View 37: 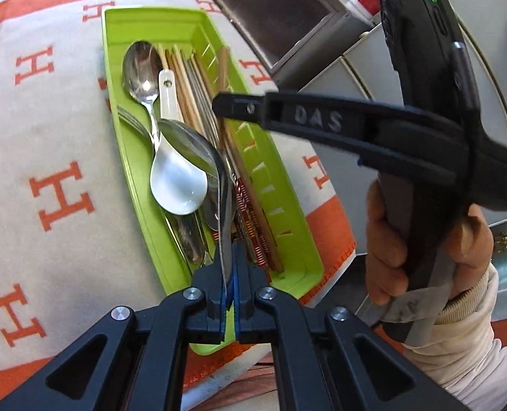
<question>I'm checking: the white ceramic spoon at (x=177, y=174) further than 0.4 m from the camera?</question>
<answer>no</answer>
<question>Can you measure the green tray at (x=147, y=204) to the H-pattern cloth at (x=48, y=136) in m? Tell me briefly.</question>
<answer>~0.11 m</answer>
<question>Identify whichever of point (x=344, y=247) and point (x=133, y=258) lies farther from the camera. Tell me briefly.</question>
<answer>Looks like point (x=344, y=247).</answer>
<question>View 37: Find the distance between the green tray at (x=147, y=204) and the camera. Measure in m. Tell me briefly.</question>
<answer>0.17 m from the camera.</answer>
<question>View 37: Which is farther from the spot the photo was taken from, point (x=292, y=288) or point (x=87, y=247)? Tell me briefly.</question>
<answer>Point (x=292, y=288) is further away.</answer>
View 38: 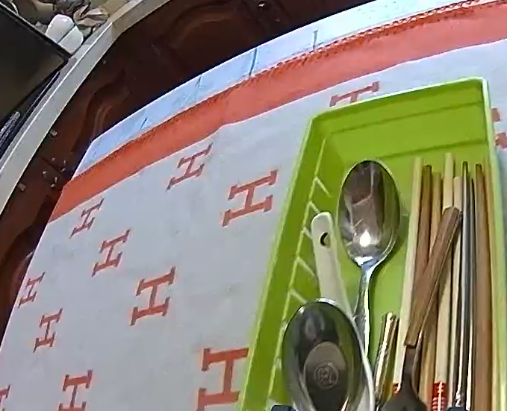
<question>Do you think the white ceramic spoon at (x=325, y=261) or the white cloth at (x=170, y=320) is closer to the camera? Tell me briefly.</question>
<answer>The white ceramic spoon is closest.</answer>
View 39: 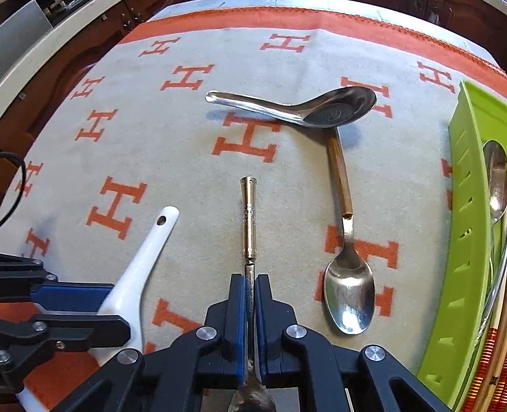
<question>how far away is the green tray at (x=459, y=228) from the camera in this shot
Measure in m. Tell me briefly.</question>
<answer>Around 0.12 m.</answer>
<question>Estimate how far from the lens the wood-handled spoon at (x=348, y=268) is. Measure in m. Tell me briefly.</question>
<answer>It's about 0.13 m away.</answer>
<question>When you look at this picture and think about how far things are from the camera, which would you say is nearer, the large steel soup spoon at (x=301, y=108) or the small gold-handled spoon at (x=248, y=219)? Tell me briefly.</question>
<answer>The small gold-handled spoon, I think.</answer>
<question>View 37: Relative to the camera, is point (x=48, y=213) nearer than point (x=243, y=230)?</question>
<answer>yes</answer>
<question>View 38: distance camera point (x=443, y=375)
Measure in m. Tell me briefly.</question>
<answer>The camera is 0.18 m from point (x=443, y=375).</answer>
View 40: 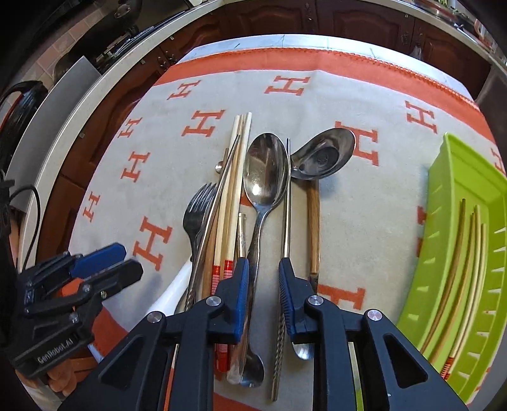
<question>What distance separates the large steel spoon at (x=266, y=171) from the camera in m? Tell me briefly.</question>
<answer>The camera is 0.15 m from the large steel spoon at (x=266, y=171).</answer>
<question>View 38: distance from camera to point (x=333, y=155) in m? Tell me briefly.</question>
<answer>Around 0.31 m.</answer>
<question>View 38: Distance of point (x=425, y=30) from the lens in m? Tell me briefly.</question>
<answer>The camera is 0.41 m from point (x=425, y=30).</answer>
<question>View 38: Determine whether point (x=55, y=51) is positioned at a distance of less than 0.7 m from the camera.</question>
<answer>no</answer>
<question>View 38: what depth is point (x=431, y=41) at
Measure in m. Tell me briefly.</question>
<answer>Approximately 0.39 m.</answer>
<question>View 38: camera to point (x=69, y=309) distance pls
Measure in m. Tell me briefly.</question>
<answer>Around 0.44 m.</answer>
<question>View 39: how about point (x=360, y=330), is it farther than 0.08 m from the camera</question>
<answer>yes</answer>
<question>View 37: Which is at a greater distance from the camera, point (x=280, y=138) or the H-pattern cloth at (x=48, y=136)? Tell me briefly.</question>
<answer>Point (x=280, y=138).</answer>
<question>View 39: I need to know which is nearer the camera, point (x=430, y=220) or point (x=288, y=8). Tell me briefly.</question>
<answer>Point (x=430, y=220).</answer>
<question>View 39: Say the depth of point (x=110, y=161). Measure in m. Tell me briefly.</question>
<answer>About 0.19 m.</answer>
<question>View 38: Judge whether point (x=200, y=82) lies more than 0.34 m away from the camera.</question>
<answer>yes</answer>
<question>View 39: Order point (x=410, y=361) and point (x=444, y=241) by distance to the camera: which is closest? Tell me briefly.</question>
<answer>point (x=410, y=361)</answer>
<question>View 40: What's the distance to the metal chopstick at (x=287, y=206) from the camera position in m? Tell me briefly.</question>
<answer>0.15 m from the camera.</answer>
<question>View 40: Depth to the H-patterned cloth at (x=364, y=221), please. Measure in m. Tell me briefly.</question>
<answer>0.14 m.</answer>
